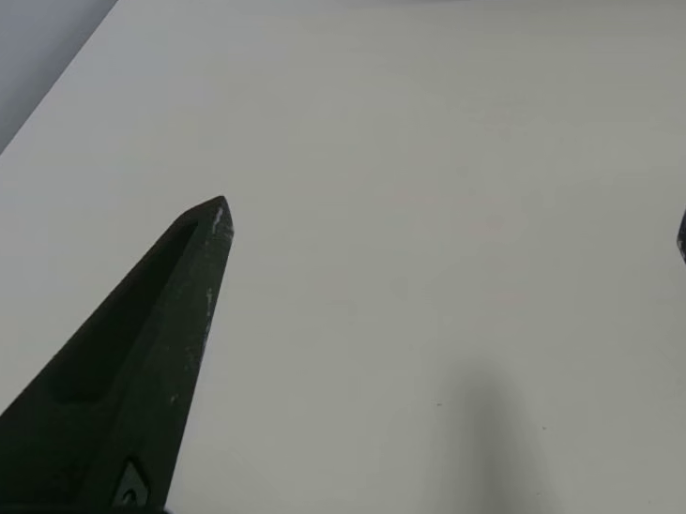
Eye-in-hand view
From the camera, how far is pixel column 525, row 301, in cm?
The depth is 22.0cm.
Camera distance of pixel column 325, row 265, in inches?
It's roughly 9.9in from the lens.
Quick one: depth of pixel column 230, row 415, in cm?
Estimated at 21.1cm.
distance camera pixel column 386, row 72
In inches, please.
Pixel column 386, row 72 sits about 13.6in away.
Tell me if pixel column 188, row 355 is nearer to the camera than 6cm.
nope
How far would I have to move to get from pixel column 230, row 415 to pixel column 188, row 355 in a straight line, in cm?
Close to 11.6cm.
